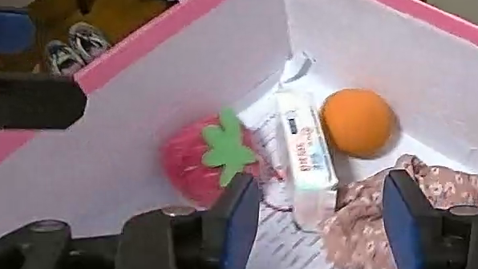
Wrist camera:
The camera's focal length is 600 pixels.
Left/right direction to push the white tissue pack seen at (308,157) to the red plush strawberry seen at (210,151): left.
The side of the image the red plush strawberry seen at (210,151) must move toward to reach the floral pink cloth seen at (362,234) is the right.
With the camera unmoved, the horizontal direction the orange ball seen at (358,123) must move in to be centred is left.
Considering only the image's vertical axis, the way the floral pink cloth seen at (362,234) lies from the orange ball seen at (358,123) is down.
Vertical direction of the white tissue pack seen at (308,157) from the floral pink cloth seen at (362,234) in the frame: up
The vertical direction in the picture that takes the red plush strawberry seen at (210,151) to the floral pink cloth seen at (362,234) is down.
